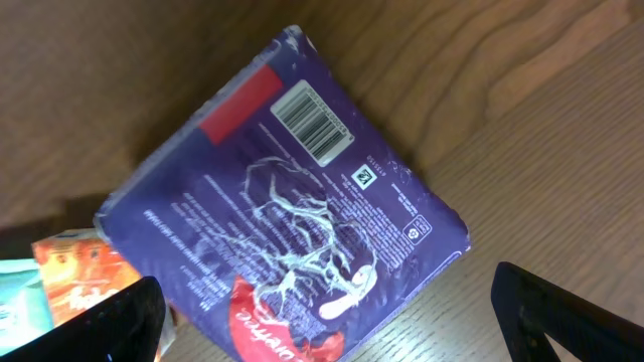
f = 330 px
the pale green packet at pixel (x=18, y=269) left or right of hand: Left
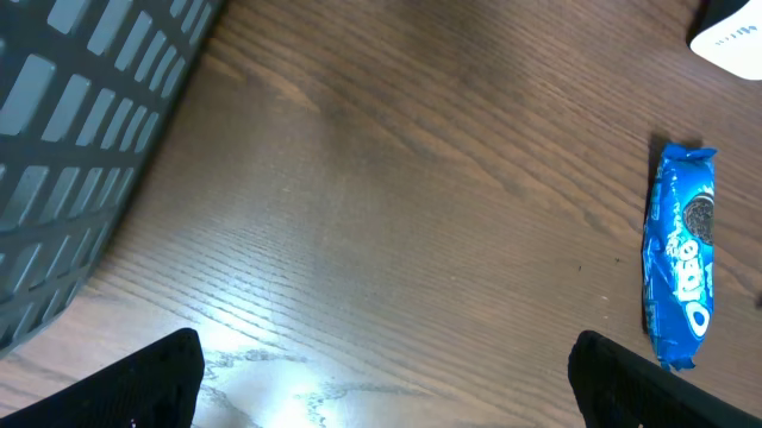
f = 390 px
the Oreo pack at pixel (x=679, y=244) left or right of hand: Right
